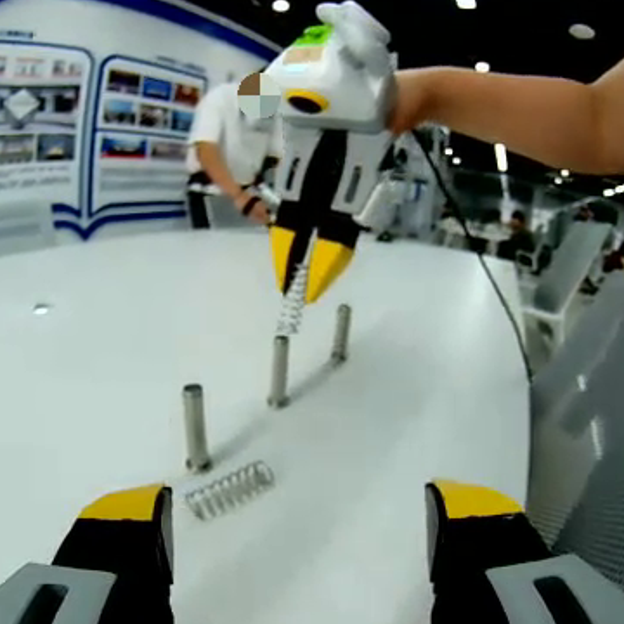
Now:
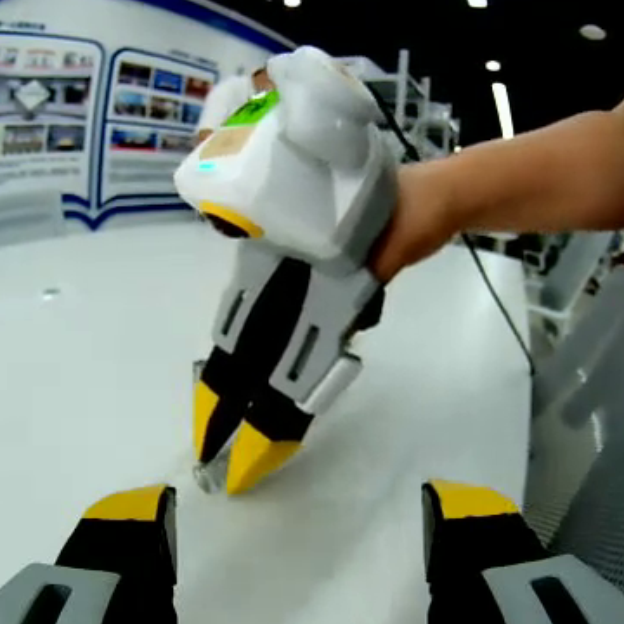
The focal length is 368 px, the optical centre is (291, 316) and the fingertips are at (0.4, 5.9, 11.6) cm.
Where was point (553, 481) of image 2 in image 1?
[553, 488]
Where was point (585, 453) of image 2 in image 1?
[584, 460]
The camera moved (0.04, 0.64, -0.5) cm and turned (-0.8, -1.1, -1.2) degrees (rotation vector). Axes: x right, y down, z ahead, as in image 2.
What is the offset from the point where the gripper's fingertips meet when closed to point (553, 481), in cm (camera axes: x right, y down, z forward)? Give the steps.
Match in image 1: (553, 488)
Lens distortion: too large to triangulate
Depth ≈ 20.1 cm
Right of the camera ≈ 19.4 cm
Down from the camera ≈ 12.2 cm
Offset = (right, down, depth) − fingertips = (19.4, 12.2, 20.1) − (0.4, 5.9, 11.6) = (19.0, 6.3, 8.5) cm
Would the fingertips close on that exact spot? no
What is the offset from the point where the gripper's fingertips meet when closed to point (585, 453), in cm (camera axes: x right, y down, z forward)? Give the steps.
Match in image 1: (584, 460)
Lens distortion: too large to triangulate
Depth ≈ 18.8 cm
Right of the camera ≈ 21.1 cm
Down from the camera ≈ 9.8 cm
Offset = (right, down, depth) − fingertips = (21.1, 9.8, 18.8) − (0.4, 5.9, 11.6) = (20.7, 3.9, 7.2) cm
Would the fingertips close on that exact spot? no
